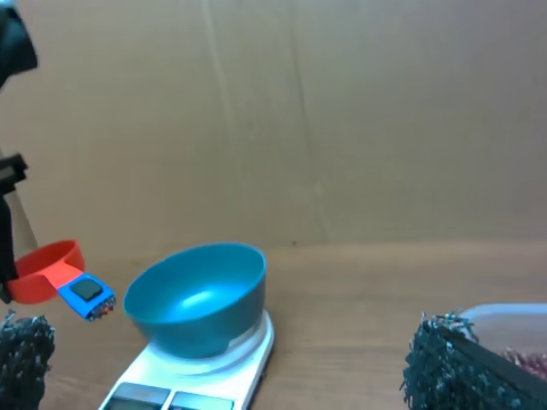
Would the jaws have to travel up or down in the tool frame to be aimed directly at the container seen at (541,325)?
down
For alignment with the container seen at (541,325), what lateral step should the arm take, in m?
right by 0.25m
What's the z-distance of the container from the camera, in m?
0.30m
